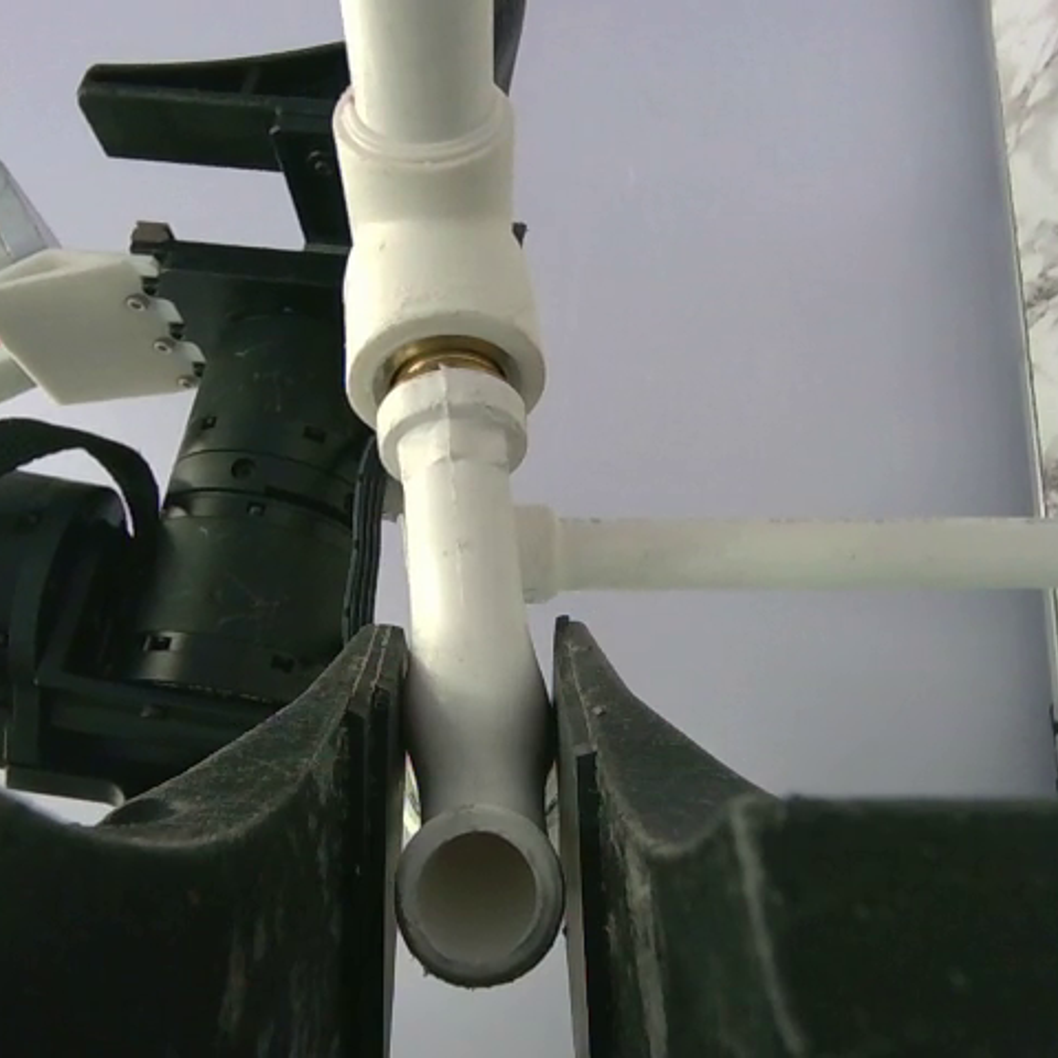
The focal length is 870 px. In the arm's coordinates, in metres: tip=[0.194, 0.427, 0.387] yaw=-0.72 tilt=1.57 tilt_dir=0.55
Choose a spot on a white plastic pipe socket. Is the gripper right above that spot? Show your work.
White plastic pipe socket: at (477, 871)
Going straight down, the gripper lands: right of the image
Gap right in the image ≈ -0.002 m
Gap up in the image ≈ -0.043 m
Image right, in the arm's axes = (cos(yaw), sin(yaw)) = (cos(-0.72), sin(-0.72)) = (0.752, -0.659)
Image up, in the arm's axes = (-sin(yaw), cos(yaw)) = (0.659, 0.752)
Move = gap right * image right + gap up * image up = -0.002 * (0.752, -0.659) + (-0.043) * (0.659, 0.752) = (-0.030, -0.031) m
Target = tip + move = (0.194, 0.427) + (-0.030, -0.031) = (0.164, 0.396) m
Distance to move = sqrt((-0.030)^2 + (-0.031)^2) = 0.043 m
Lined up (within 0.02 m)? 0.043 >= 0.02, so no
